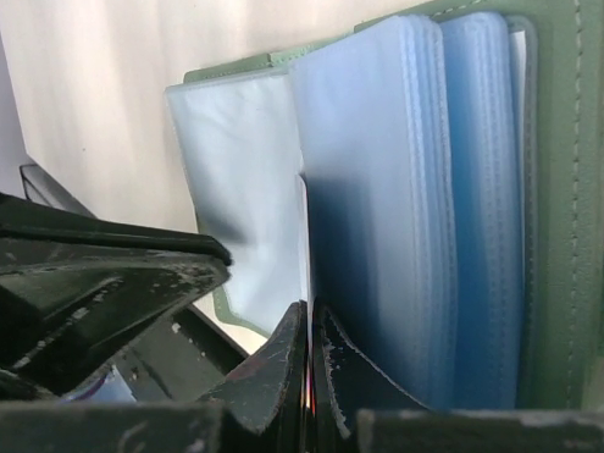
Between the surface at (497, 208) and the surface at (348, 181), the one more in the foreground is the surface at (497, 208).
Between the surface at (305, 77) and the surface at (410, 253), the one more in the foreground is the surface at (410, 253).
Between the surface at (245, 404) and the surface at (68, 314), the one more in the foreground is the surface at (245, 404).
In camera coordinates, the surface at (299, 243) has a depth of 16 cm.
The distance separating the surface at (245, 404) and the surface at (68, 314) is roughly 12 cm.
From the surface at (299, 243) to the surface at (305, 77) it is 5 cm.
